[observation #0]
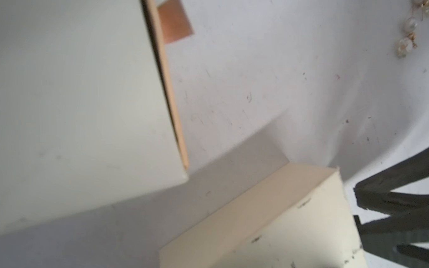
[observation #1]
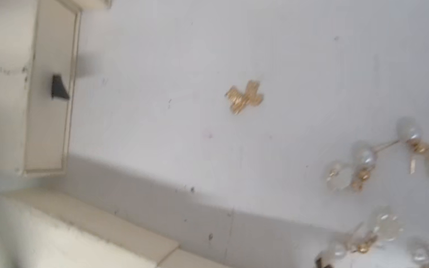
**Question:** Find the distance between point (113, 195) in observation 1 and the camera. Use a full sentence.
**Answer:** The camera's distance to point (113, 195) in observation 1 comes out to 18.0 cm.

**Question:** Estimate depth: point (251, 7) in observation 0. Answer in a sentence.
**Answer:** Looking through the camera, point (251, 7) in observation 0 is about 10.5 cm away.

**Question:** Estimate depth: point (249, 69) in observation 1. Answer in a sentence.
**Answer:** Along the camera's viewing axis, point (249, 69) in observation 1 is 18.1 cm out.

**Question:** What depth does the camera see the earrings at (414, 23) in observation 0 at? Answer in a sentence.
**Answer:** The earrings at (414, 23) in observation 0 is at a depth of 14.2 cm.

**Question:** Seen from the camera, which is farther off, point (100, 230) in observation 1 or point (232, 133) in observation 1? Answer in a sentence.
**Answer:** Seen from the camera, of point (100, 230) in observation 1 and point (232, 133) in observation 1 the further one is point (232, 133) in observation 1.

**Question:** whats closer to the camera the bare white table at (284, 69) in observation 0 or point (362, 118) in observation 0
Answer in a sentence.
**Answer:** When the bare white table at (284, 69) in observation 0 and point (362, 118) in observation 0 are compared by distance to the camera, the closer is the bare white table at (284, 69) in observation 0.

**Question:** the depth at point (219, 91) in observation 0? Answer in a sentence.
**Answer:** In camera coordinates, point (219, 91) in observation 0 has a depth of 10.2 cm.

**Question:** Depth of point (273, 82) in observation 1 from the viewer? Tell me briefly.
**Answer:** The depth of point (273, 82) in observation 1 is 18.1 cm.

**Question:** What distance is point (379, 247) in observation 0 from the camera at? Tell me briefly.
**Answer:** The depth at point (379, 247) in observation 0 is 9.3 cm.

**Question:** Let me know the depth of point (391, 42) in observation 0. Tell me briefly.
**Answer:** The depth at point (391, 42) in observation 0 is 14.1 cm.

